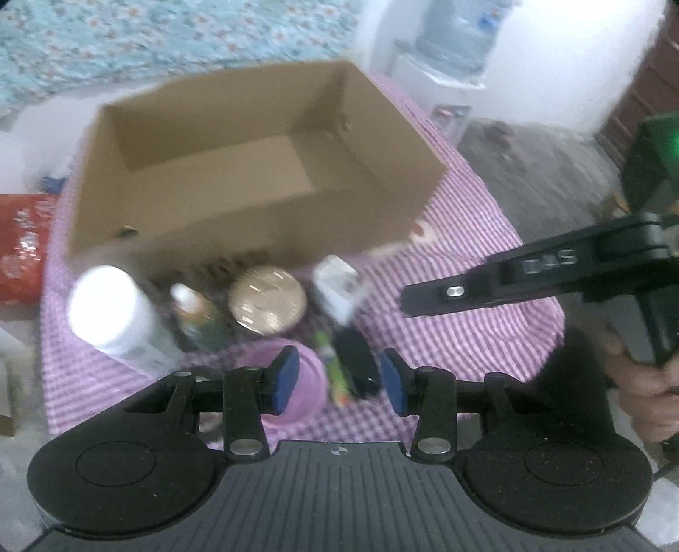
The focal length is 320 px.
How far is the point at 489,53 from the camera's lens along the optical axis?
0.792 meters

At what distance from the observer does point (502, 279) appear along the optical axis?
0.127 meters

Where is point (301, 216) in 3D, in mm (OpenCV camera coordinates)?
(-28, -46, 230)

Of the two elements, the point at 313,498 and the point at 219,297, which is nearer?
the point at 313,498

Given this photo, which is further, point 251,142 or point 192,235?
point 251,142

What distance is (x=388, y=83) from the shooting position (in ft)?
1.756

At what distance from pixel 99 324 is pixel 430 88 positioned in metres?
1.105

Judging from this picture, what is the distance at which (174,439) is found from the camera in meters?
0.059

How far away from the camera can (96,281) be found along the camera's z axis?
0.164 m

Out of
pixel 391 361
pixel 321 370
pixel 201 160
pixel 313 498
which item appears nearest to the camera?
pixel 313 498

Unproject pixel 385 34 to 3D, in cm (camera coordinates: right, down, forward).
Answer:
(16.0, -86.3, 87.5)

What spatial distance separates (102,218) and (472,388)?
310mm

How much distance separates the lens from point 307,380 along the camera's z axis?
256mm

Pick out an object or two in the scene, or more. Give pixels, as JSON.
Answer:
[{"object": "water dispenser", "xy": [454, 37]}, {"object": "floral blue bedspread", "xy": [128, 37]}]

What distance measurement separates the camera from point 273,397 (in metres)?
0.092

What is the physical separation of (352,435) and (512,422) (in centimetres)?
21.1

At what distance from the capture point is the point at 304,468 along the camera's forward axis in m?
0.055

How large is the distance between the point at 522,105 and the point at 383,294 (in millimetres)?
1844
